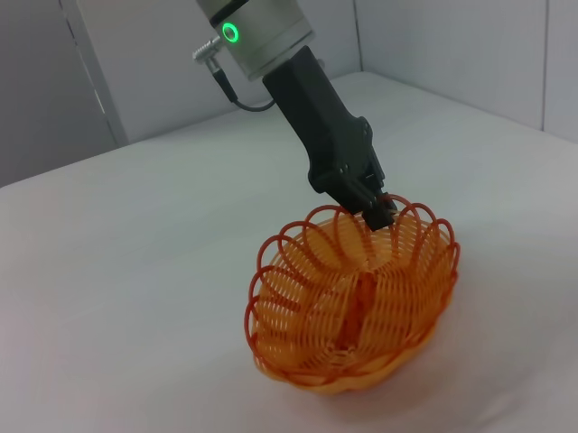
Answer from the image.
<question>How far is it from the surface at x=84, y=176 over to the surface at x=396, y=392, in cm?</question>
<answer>They're about 56.4 centimeters apart.</answer>
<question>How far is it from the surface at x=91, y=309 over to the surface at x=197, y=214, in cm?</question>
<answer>They're about 15.5 centimeters apart.</answer>
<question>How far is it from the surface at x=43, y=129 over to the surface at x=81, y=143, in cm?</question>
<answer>They're about 6.5 centimeters apart.</answer>
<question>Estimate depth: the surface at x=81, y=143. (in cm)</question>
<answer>Maybe 95.3 centimeters.</answer>
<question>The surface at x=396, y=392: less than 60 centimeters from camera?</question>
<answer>Yep</answer>
